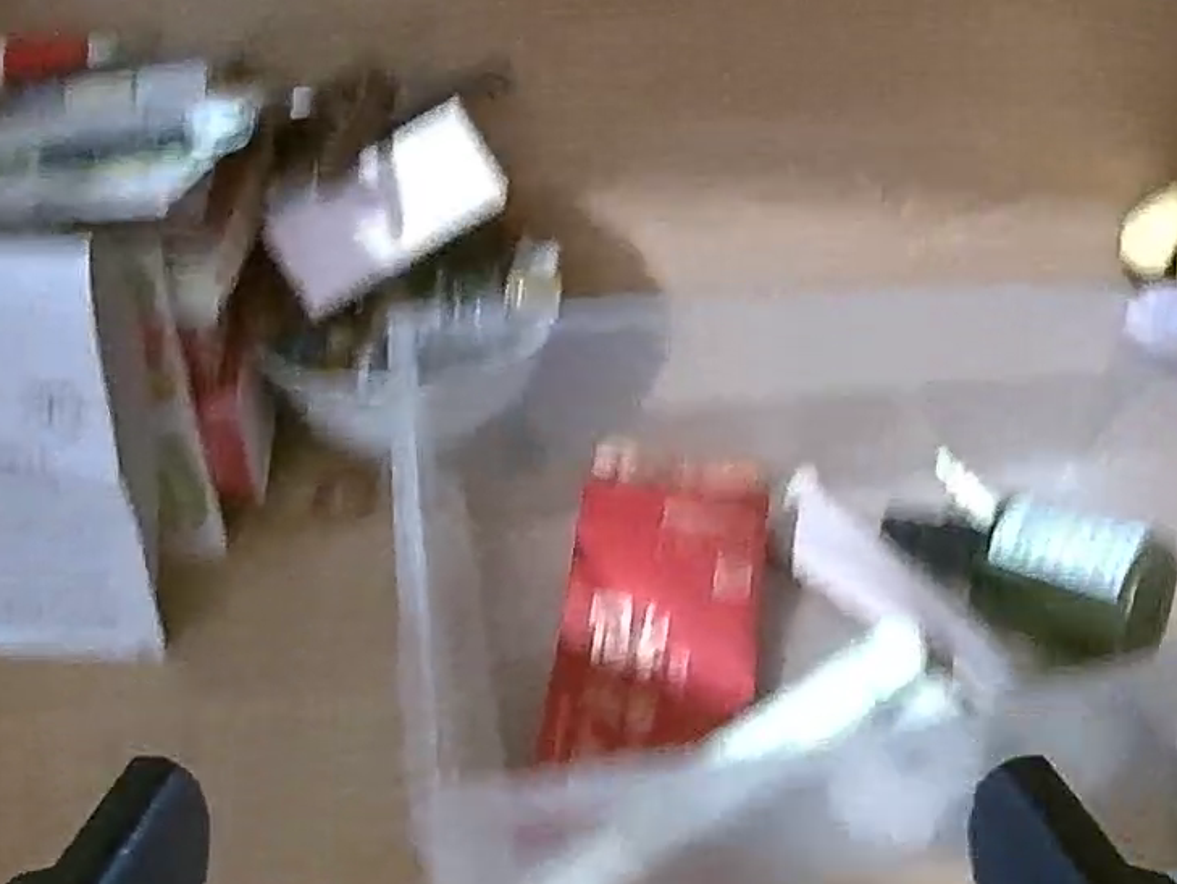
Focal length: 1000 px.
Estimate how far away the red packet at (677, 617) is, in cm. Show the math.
Actual size: about 5.3 cm
Opposite edges: (565, 601), (757, 629)
Apparent size = sqrt((757 - 565)^2 + (629 - 601)^2) = 194 px
Depth = focal length * actual size / apparent size = 1000 * 5.3 / 194 = 27.3 cm
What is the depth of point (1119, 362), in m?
0.326
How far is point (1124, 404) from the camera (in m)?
0.326
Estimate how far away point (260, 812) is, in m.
0.240
